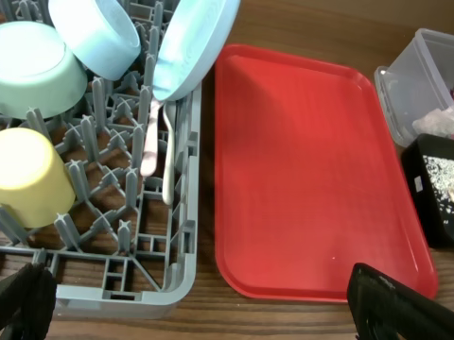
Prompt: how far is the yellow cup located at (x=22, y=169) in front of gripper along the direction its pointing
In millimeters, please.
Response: Around 145 millimeters forward.

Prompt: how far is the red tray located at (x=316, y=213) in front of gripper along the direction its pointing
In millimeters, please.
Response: Around 279 millimeters forward.

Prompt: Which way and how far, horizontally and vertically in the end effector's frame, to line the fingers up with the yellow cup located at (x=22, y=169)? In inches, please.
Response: It's 5.6 inches left and 1.3 inches down.

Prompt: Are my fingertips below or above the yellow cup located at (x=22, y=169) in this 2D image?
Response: The fingertips appear below the yellow cup located at (x=22, y=169) in the 2D image.

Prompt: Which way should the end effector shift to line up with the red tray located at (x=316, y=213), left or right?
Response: My answer: right.

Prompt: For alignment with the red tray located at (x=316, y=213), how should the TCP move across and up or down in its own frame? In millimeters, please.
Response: You'd move 156 millimeters right and 164 millimeters down.

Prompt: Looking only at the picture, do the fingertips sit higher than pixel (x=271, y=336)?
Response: Yes.

